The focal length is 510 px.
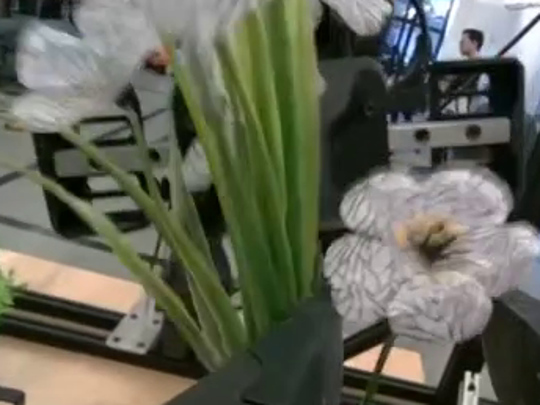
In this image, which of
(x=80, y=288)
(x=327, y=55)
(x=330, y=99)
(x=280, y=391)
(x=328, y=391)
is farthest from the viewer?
(x=80, y=288)

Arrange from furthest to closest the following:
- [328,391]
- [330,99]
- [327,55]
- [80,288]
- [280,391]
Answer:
1. [80,288]
2. [327,55]
3. [330,99]
4. [328,391]
5. [280,391]

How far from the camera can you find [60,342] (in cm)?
67.8

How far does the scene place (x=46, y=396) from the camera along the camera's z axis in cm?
60.0

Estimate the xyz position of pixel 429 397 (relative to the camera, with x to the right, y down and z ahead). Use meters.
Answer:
(0.222, 0.274, 0.680)

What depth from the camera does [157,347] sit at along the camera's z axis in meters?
0.677

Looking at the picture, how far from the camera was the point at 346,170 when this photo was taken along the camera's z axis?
0.591ft

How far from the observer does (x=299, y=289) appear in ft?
0.387

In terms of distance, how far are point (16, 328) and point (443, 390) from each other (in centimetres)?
54.2

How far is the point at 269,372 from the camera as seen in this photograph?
0.068 metres

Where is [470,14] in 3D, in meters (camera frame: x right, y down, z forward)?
(1.860, -1.759, 4.504)

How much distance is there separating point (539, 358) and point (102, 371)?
651 mm

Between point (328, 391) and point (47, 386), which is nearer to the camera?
point (328, 391)

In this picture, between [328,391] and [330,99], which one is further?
[330,99]

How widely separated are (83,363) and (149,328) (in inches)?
3.41

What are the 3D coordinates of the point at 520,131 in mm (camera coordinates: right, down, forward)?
(100, -29, 190)

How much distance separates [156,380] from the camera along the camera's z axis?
651mm

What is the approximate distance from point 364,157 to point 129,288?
697mm

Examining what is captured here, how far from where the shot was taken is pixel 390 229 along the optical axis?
10.0 centimetres

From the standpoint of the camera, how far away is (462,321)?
0.292 ft

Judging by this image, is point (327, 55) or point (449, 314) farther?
point (327, 55)

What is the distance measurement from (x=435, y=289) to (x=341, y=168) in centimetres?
9.3

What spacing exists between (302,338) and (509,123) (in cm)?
15.3
